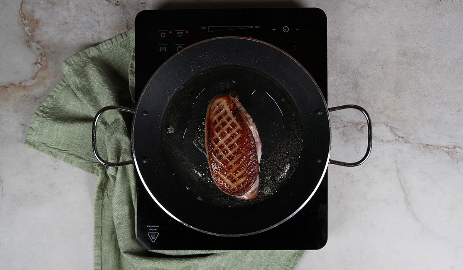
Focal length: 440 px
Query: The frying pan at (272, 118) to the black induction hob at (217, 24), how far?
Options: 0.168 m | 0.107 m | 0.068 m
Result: 0.168 m
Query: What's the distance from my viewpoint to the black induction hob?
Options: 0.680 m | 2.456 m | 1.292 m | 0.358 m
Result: 0.680 m
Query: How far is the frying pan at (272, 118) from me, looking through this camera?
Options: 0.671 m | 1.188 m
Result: 0.671 m
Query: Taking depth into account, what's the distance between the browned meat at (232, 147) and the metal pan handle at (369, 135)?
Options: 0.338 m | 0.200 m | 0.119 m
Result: 0.200 m
